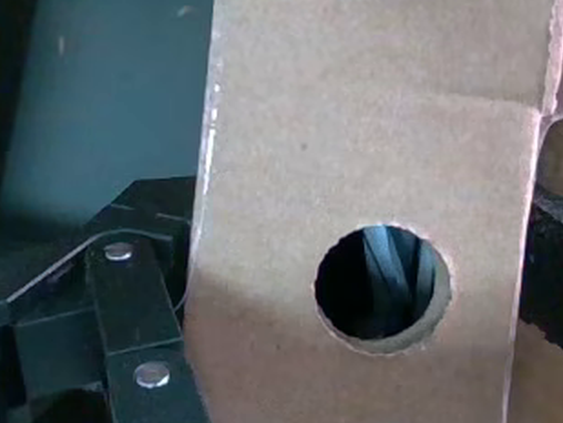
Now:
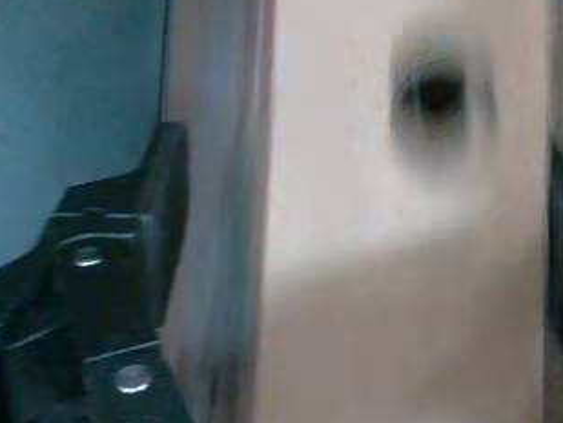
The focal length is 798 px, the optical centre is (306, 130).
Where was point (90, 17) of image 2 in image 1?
hidden
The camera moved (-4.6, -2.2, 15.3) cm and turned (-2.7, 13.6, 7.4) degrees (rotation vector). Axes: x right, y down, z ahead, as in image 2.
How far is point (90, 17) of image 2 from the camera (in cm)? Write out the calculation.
In image 1: hidden, so can't triangulate
Depth by eye ≈ 27.9 cm
